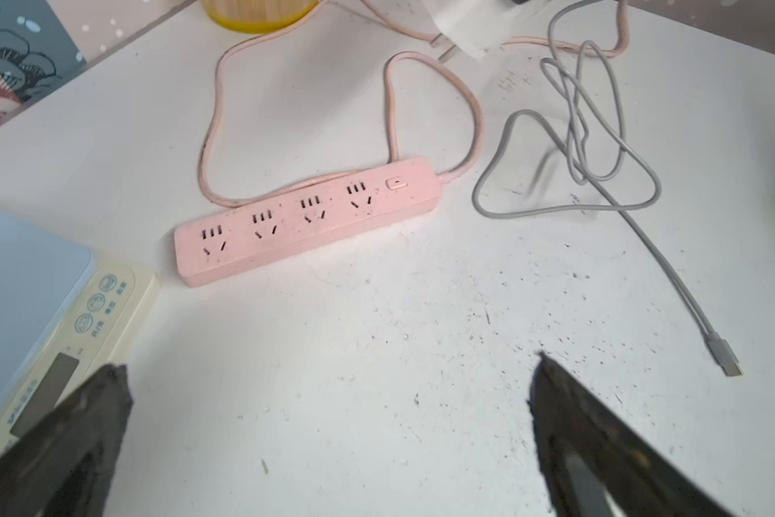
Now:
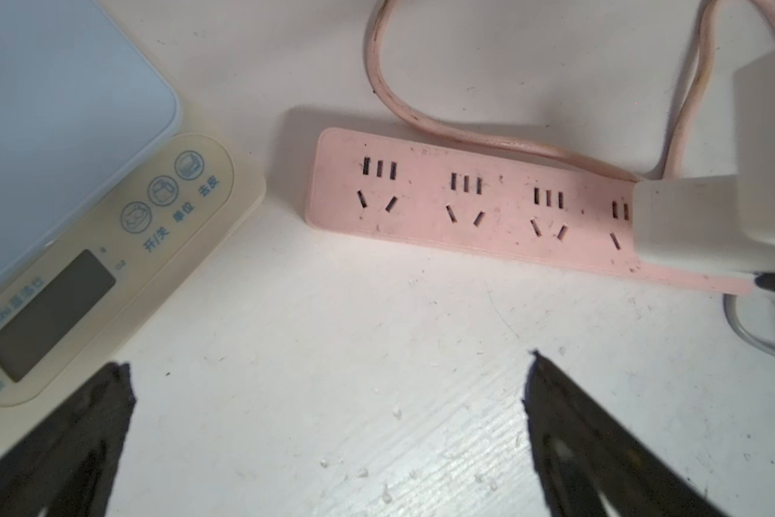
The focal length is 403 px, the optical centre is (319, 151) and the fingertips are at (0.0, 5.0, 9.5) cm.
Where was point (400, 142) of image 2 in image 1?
[219, 214]
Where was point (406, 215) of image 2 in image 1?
[233, 247]
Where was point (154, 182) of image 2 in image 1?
[90, 299]
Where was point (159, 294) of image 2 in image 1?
[105, 356]
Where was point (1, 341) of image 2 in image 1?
[17, 425]
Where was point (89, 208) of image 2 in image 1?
[56, 329]
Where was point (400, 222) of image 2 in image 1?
[231, 252]
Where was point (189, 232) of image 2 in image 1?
[115, 316]
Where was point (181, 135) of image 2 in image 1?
[99, 269]
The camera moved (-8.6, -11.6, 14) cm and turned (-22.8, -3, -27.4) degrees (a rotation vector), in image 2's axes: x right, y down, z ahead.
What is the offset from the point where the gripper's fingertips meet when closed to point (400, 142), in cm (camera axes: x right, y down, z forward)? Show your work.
Match in image 1: (219, 214)
Lens distortion: small
Without the rotation = (219, 214) rotated by (22.8, 3, 27.4) degrees = (258, 7)
Parallax in x = 258 - 400 = -142 px
Pixels from centre = 258 - 319 = -61 px
Depth = (focal length × move right - pixels from centre × move ahead) / parallax = (403 × (-8.6) - (-61) × 14) / (-142) = (-3465.8 - (-854)) / (-142) = -2611.8 / (-142) = 18.4 cm
Right of the camera = (x - centre x) × depth / focal length = (400 - 319) × 18.4 / 403 = 3.7 cm
Down from the camera = (y - centre y) × depth / focal length = (142 - 151) × 18.4 / 403 = -0.4 cm
From the fingertips = (right, down, depth) - fingertips = (3.7, -0.4, 18.4) - (0.0, 5.0, 9.5) = (3.7, -5.4, 8.9) cm
If I closed now, would that point be between the fingertips? no
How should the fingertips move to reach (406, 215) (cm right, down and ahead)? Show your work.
Match in image 1: (233, 247)
Lens distortion: small
Without the rotation = (233, 247) rotated by (22.8, 3, 27.4) degrees = (258, 45)
Parallax in y = 45 - 215 = -170 px
Pixels from centre = 45 - 151 = -106 px
Depth = (focal length × move down - pixels from centre × move ahead) / parallax = (403 × (-11.6) - (-106) × 14) / (-170) = (-4674.8 - (-1484)) / (-170) = -3190.8 / (-170) = 18.8 cm
Right of the camera ≈ 4.1 cm
Down from the camera ≈ 2.8 cm
From the fingertips = (right, down, depth) - fingertips = (4.1, 2.8, 18.8) - (0.0, 5.0, 9.5) = (4.1, -2.2, 9.3) cm
If I closed now, would that point be between the fingertips? no
